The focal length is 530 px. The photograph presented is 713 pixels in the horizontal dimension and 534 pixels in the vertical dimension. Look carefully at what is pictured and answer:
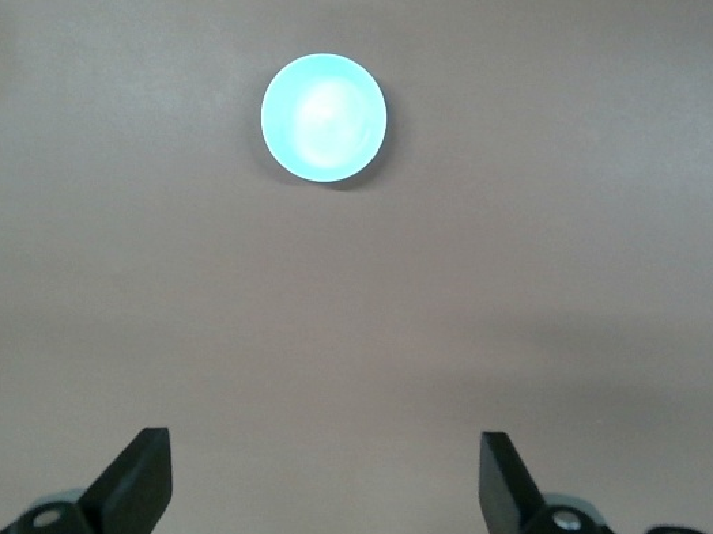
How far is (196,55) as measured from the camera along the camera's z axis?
0.54m

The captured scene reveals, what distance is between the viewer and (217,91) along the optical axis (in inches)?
21.30

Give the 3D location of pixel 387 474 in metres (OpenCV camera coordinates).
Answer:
(0.035, 0.236, 0.602)

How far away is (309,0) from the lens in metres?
0.52

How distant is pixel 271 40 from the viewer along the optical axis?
53.0 cm

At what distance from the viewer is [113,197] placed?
56.4cm

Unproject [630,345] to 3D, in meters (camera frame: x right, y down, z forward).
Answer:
(0.298, 0.086, 0.566)

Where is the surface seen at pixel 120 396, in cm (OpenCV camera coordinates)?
(-26.7, 14.6, 60.2)

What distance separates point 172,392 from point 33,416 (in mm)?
167

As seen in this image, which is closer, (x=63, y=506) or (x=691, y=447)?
(x=63, y=506)

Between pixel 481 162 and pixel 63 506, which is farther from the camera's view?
pixel 481 162

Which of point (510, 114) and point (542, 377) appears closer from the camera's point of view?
point (510, 114)

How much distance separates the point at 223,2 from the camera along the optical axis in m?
0.53

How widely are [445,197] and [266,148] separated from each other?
0.638 feet

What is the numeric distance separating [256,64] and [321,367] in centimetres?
32.9

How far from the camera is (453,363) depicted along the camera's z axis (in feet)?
1.89

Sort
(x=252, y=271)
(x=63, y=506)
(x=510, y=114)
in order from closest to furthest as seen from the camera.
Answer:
(x=63, y=506)
(x=510, y=114)
(x=252, y=271)

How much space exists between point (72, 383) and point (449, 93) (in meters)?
0.53

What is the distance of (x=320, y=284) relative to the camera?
0.57 metres

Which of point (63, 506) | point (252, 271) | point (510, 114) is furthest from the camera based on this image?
point (252, 271)

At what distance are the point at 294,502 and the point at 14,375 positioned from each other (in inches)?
13.80

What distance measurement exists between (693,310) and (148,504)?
590mm

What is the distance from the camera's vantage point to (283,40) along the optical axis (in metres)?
0.53
